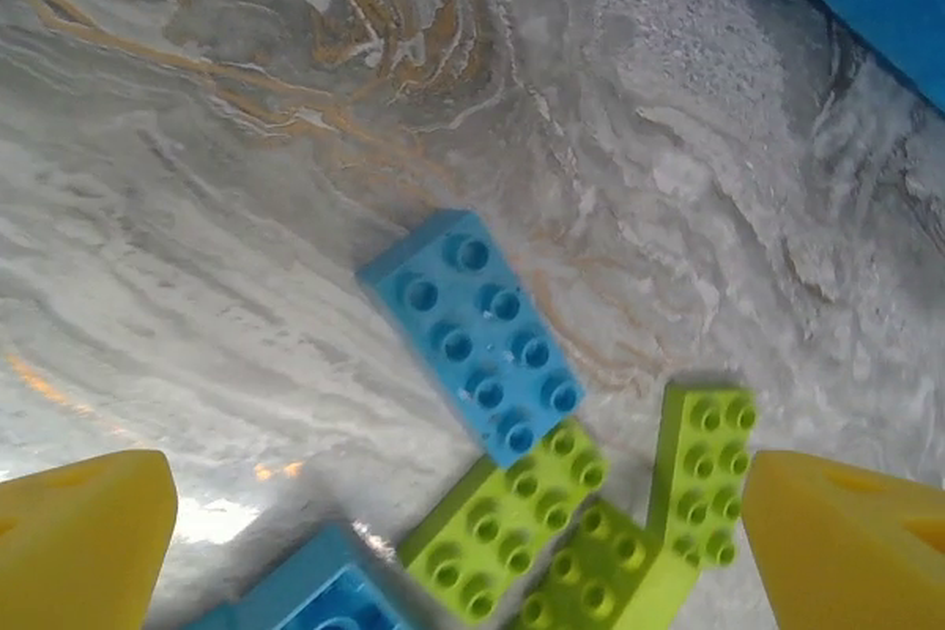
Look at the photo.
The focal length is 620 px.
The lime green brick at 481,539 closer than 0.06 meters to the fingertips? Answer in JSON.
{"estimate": false}
